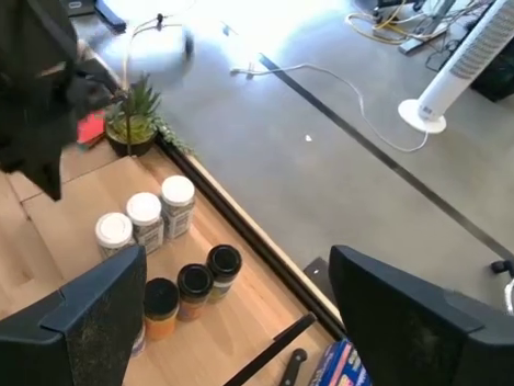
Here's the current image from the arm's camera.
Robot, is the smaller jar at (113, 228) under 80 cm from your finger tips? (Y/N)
Y
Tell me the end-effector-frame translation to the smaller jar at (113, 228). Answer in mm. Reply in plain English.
The fingertips will meet the smaller jar at (113, 228) after a gripper-frame move of 128 mm to the left, 135 mm down and 308 mm forward.
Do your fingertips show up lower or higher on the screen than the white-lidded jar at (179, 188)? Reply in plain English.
In the picture, the fingertips appear lower than the white-lidded jar at (179, 188).
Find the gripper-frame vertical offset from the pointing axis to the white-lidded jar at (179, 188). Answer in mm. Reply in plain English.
The TCP, moving up or down in the tool frame to center on the white-lidded jar at (179, 188), needs to go 103 mm down.
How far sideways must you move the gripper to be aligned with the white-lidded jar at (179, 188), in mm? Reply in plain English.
Centering the tool tip on the white-lidded jar at (179, 188) calls for a sideways translation of 49 mm to the left.
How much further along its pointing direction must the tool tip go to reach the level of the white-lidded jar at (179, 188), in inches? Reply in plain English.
To be level with the white-lidded jar at (179, 188), the gripper must still advance 14.6 in.
